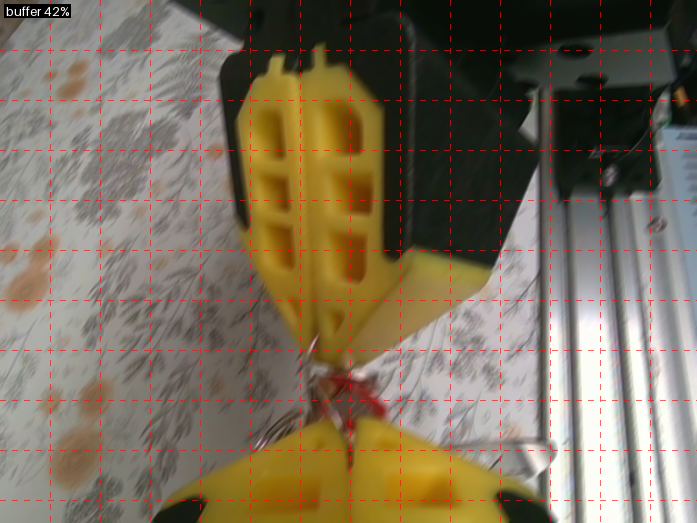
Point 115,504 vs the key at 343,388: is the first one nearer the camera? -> nope
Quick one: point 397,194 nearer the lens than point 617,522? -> yep
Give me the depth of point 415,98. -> 2.8 inches
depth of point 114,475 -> 12.3 inches
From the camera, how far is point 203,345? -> 13.9 inches
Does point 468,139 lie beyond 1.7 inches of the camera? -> yep
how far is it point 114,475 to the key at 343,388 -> 11.3 inches
